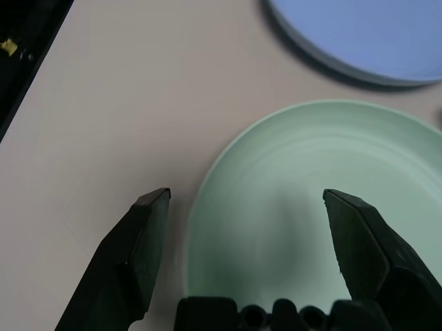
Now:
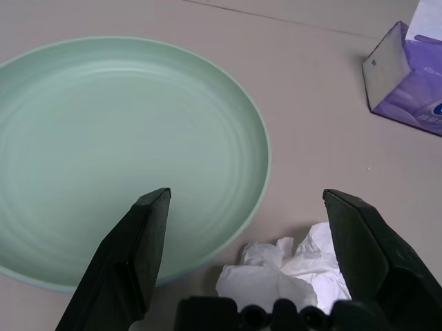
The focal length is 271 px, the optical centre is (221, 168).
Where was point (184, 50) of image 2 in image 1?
out of view
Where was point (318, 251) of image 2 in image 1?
out of view
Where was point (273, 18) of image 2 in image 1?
out of view
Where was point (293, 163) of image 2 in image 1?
out of view
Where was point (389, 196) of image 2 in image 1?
out of view
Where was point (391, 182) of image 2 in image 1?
out of view
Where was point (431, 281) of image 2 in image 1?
on the gripper
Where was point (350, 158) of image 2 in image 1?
out of view
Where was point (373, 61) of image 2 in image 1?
out of view
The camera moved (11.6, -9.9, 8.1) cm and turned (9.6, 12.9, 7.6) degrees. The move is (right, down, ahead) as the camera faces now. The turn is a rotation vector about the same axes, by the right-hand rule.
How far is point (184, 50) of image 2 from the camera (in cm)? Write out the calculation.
Match in image 1: out of view, so can't triangulate
Estimated depth ≈ 21.9 cm
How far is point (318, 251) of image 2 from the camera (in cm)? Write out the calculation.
Match in image 1: out of view, so can't triangulate
Estimated depth ≈ 16.8 cm
